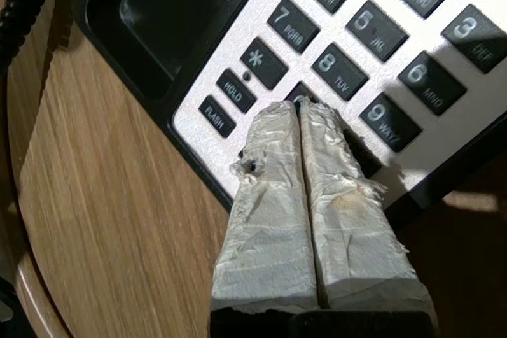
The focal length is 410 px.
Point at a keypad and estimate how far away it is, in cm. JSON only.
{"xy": [380, 29], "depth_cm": 11.0}
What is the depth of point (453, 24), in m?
0.102
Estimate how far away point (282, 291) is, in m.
0.071
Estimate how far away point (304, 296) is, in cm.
7.0
